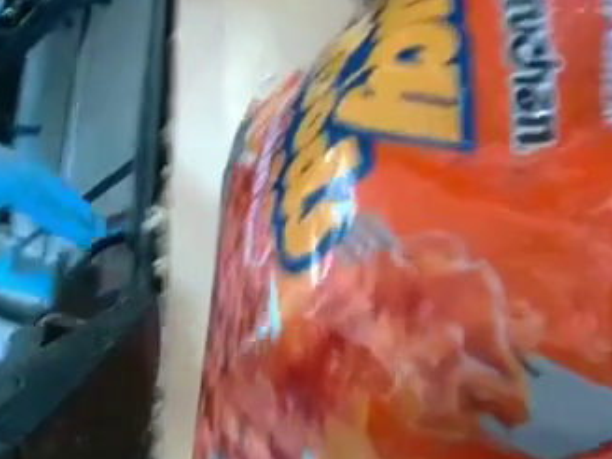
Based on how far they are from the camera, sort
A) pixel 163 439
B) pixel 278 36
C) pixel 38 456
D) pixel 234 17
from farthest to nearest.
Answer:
pixel 234 17, pixel 278 36, pixel 163 439, pixel 38 456

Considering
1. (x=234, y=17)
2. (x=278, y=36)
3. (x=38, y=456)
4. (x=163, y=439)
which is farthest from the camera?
(x=234, y=17)

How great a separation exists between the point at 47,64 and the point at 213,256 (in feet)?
9.805

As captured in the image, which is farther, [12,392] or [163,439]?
[163,439]

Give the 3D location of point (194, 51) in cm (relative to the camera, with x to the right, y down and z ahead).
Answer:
(-6.8, -10.9, 36.4)

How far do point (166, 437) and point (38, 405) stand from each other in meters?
0.200

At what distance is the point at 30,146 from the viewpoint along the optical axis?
8.402 ft

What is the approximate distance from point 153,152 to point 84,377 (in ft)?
0.951

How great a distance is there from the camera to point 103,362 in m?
0.073

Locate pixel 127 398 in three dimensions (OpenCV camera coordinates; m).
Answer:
(-0.024, 0.023, 0.082)

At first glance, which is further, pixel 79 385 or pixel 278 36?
pixel 278 36

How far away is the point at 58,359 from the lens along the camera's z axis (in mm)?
74

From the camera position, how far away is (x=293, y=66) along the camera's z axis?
0.949ft

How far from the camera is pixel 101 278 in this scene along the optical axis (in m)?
0.288

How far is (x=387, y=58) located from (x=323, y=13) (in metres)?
0.200

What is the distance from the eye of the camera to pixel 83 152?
217.3 cm

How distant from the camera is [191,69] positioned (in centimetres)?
35.8

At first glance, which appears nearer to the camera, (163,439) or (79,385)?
(79,385)

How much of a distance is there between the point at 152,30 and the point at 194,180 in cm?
16.4

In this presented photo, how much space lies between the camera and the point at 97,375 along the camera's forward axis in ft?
0.236

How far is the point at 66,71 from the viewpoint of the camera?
103.78 inches

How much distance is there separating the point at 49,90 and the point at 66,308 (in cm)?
274.2

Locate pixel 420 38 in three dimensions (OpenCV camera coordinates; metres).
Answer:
(0.019, -0.032, 0.102)
